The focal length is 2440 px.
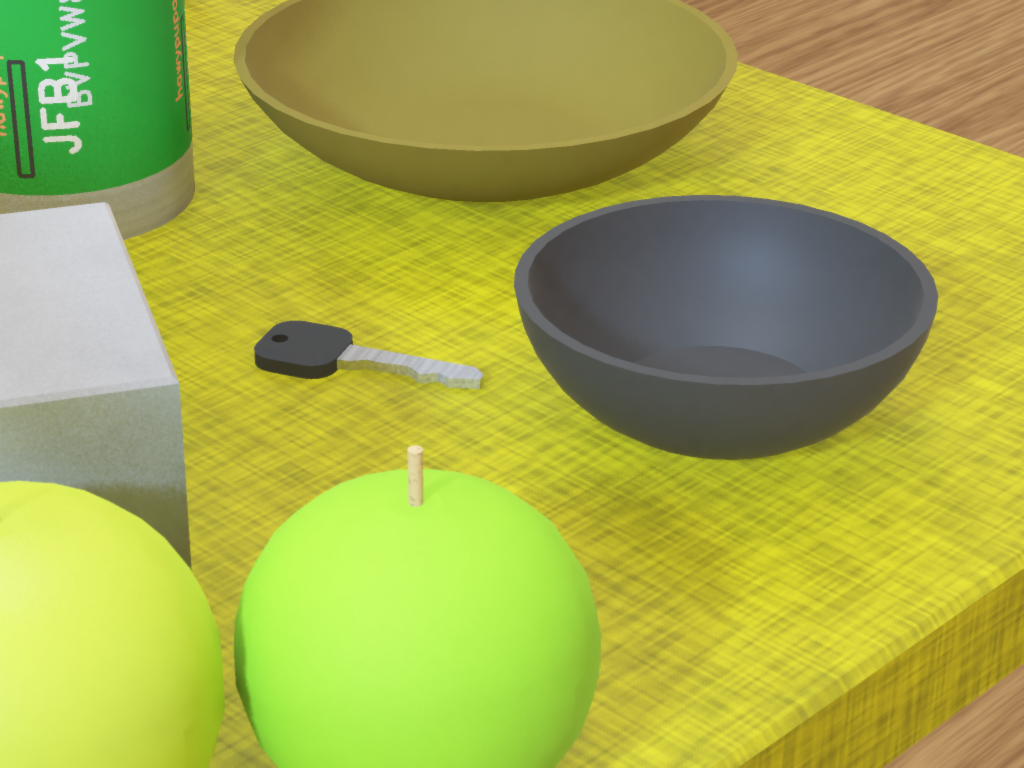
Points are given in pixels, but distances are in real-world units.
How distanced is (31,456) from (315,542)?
0.061 metres

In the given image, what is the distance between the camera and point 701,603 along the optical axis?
18.75 inches

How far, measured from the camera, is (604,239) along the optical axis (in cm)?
55.9

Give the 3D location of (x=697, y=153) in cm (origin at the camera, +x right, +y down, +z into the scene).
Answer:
(5.1, -6.3, 66.8)

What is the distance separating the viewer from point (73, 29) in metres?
0.586

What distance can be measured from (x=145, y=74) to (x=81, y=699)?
268 millimetres

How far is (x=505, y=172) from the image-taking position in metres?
0.601

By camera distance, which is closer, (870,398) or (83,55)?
(870,398)

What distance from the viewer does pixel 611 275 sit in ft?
1.838

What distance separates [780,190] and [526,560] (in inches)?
10.78

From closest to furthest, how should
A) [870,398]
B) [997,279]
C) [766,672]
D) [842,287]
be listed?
[766,672] < [870,398] < [842,287] < [997,279]

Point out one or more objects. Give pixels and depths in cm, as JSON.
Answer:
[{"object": "bowl", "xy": [724, 320], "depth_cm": 56.5}]

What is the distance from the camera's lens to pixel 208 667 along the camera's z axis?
0.389 meters

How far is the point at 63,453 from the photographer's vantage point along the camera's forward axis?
1.400 feet

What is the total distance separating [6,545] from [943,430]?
0.236 m

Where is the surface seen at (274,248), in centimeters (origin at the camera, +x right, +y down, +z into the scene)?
(-6.0, -3.4, 61.4)

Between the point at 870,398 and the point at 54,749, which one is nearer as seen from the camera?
the point at 54,749

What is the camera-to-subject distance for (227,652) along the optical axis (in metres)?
0.461
